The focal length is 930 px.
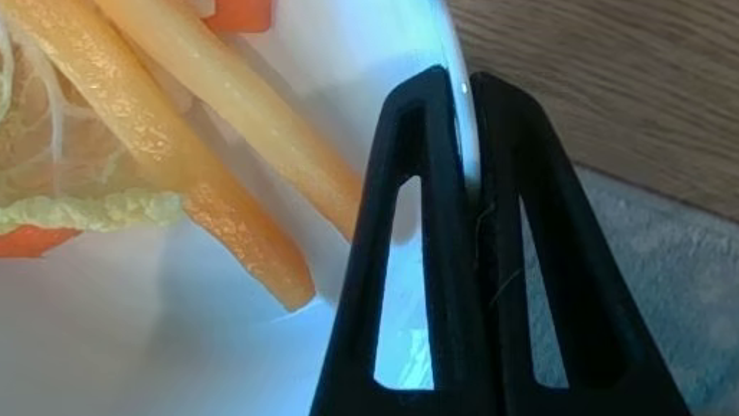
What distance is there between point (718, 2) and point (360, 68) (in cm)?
47.5

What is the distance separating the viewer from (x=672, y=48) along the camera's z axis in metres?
0.568

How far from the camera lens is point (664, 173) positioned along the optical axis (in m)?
0.616

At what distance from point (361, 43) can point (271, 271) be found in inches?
1.49

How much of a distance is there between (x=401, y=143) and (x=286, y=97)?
0.138 feet

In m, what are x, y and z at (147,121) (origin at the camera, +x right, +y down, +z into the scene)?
(-0.032, -0.013, 0.133)

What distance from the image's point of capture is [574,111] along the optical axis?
59.3 centimetres

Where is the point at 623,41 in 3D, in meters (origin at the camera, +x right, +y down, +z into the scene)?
(0.159, -0.105, 0.567)

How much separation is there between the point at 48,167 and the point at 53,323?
0.109 ft

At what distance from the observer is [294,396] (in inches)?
5.86

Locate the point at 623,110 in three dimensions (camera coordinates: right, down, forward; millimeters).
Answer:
(165, -64, 593)

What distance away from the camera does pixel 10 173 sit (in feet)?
0.453

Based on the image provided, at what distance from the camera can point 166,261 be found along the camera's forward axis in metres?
0.163

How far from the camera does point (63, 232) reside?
0.492 ft

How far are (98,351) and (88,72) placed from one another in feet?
0.174

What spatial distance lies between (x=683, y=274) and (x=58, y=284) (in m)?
0.572

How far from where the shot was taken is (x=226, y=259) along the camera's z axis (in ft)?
0.528

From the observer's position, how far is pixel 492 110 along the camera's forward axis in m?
0.110
